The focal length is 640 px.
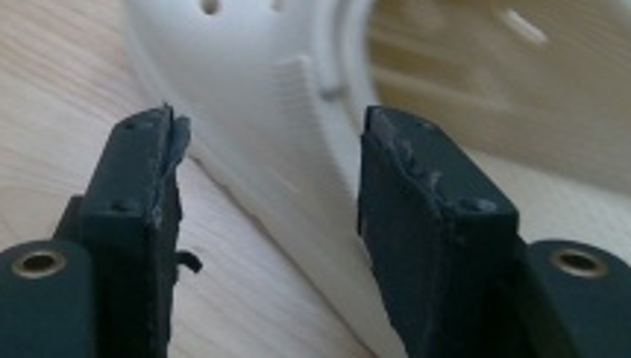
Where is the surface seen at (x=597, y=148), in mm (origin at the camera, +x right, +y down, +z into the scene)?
(73, -9, 180)

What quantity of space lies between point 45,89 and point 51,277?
203 millimetres

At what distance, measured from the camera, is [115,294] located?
0.074 meters

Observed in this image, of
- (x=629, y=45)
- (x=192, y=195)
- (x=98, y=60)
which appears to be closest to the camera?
(x=629, y=45)

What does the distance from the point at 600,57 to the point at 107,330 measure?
5.36 inches

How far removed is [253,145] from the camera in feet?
0.584

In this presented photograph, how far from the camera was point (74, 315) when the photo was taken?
6.1 centimetres

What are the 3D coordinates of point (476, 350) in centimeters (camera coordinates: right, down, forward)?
(1.9, 2.0, 8.1)

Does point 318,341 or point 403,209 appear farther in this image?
point 318,341

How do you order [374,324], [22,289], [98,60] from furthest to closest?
[98,60] > [374,324] > [22,289]

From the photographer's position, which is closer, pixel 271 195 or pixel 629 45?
pixel 629 45

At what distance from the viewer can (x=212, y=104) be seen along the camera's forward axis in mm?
182

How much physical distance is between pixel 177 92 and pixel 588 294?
0.492 ft

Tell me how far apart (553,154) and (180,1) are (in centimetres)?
11.1

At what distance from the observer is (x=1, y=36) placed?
262mm

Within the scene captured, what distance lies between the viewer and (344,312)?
0.613 feet

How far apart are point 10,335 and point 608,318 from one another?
0.057m

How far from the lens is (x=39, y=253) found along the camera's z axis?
0.225 ft

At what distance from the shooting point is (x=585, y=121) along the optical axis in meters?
0.177

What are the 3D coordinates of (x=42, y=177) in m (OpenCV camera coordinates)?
(-0.100, 0.000, 0.224)

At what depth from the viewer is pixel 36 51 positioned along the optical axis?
25.6 cm

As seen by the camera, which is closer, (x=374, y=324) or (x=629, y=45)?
(x=629, y=45)

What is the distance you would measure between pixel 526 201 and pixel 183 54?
10.5 centimetres
